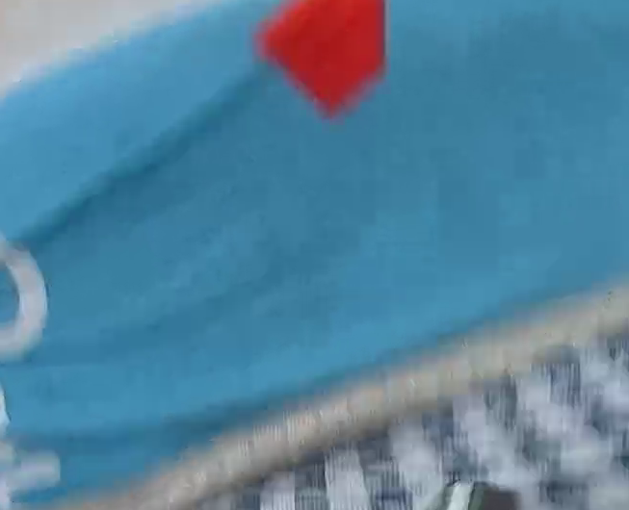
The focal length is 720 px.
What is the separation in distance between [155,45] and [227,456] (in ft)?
0.541

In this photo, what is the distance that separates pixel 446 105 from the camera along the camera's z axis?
0.894 feet

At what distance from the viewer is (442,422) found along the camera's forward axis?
247 millimetres

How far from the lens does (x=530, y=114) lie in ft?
0.898

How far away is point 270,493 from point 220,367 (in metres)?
0.053

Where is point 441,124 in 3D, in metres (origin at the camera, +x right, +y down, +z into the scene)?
(0.047, -0.051, 0.272)

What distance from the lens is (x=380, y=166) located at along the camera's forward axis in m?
0.272

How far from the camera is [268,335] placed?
0.888 feet

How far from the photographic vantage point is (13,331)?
0.268 meters

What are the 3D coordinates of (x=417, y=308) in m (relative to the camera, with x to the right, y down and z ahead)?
(0.039, 0.020, 0.273)

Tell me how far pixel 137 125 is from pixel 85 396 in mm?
106

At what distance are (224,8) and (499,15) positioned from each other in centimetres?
10.9

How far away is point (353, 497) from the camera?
0.225 meters

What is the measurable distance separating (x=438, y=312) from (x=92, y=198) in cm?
14.0

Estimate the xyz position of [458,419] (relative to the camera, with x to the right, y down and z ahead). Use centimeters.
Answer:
(5.1, 5.8, 24.5)

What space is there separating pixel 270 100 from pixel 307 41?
0.090ft

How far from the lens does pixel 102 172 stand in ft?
0.873

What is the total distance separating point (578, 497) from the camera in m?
0.190
